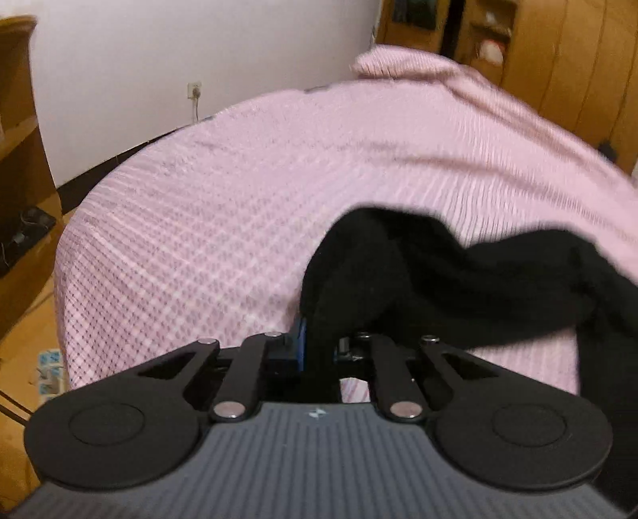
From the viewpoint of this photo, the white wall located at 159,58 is 103.3 cm away.
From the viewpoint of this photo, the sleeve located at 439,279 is 19.0 cm away.
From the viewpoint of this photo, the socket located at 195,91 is 133.2 cm away.
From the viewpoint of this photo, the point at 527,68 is 186.5 cm away.
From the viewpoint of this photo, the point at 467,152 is 43.0 cm away.
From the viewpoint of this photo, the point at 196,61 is 123.0 cm away.
